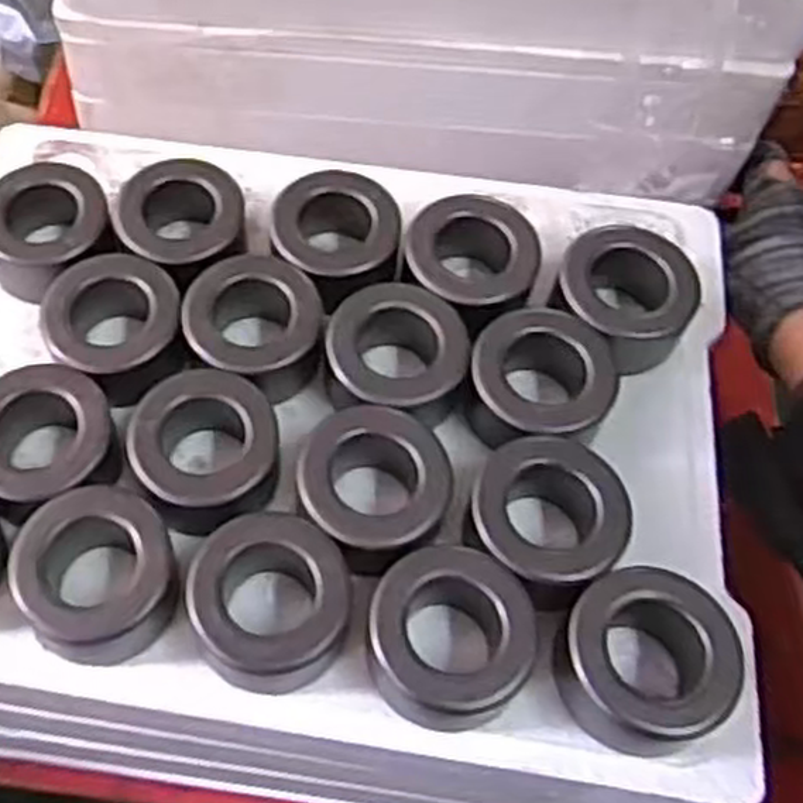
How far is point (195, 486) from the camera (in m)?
0.417
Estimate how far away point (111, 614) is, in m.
0.394
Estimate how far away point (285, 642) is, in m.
0.386
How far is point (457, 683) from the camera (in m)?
0.380
